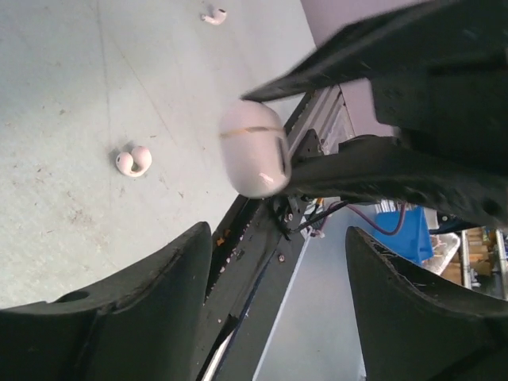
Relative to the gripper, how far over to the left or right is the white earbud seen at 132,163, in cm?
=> Left by 11.4 cm.
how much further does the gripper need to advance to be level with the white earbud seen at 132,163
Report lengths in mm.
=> 106 mm.
